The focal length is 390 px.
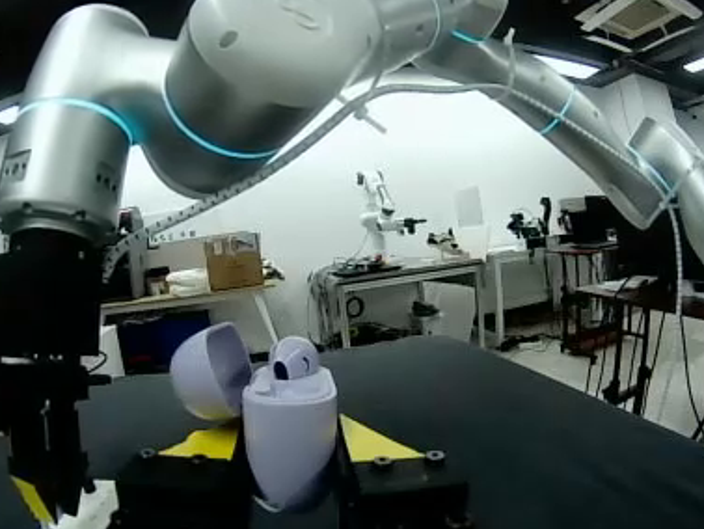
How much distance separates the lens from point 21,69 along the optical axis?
7.013ft

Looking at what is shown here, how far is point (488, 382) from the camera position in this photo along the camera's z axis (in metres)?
0.454

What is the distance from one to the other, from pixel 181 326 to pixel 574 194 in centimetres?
375.2

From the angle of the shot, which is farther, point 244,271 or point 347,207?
point 347,207

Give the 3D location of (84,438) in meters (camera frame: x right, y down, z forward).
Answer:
(-0.306, 0.207, 0.349)

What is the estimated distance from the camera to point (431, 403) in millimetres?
421

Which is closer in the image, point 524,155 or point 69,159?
point 69,159

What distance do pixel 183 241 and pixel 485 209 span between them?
249.2 centimetres

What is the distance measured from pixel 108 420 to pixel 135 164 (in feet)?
9.735

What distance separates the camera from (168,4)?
2418mm

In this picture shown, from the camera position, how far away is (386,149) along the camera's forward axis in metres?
3.145

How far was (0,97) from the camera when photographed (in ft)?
6.918

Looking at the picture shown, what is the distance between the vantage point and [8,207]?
165 mm

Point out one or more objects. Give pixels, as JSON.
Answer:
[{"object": "open case", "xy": [289, 446]}]

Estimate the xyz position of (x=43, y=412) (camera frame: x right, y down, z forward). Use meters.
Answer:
(-0.182, 0.091, 0.170)

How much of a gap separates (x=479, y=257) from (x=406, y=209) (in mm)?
849

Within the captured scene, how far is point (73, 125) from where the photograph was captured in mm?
185

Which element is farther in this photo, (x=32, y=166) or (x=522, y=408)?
(x=522, y=408)
